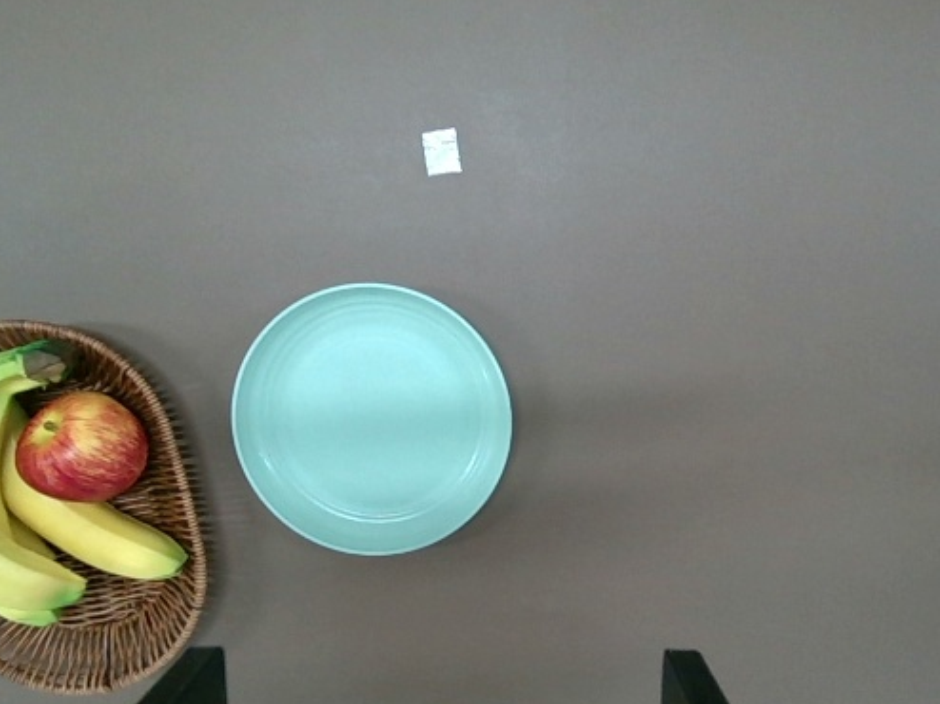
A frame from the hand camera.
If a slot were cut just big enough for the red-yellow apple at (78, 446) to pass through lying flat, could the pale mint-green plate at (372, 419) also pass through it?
no
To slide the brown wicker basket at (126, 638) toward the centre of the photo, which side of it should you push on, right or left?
left
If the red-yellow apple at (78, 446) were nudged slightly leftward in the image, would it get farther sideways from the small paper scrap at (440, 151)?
yes
